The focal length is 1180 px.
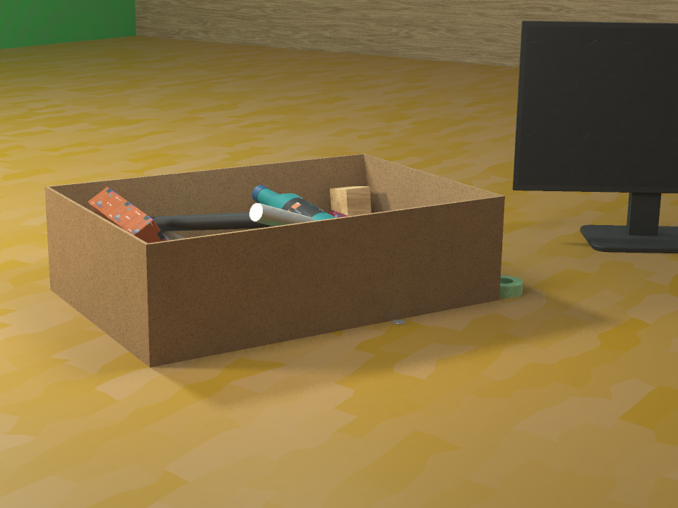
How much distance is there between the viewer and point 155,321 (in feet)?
5.133

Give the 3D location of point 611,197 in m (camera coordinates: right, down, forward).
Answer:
(0.604, -0.124, 2.615)

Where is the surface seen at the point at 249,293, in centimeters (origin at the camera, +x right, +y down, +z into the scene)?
(-12.3, 5.4, 163.3)

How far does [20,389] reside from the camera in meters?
1.497

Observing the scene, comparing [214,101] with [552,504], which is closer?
[552,504]

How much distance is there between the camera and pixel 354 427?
1.397 metres

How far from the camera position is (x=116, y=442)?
4.426ft

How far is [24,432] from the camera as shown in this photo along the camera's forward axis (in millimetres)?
1372

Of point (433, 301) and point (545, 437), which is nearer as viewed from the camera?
point (545, 437)

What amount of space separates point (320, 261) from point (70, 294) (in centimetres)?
41.1

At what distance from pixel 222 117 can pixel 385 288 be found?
6.452ft

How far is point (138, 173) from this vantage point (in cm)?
279.7

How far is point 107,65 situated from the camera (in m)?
4.869

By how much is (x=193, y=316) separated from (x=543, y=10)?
366.5 cm

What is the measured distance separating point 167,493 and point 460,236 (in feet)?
2.431

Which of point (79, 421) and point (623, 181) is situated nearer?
point (79, 421)

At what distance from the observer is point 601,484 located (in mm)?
1264
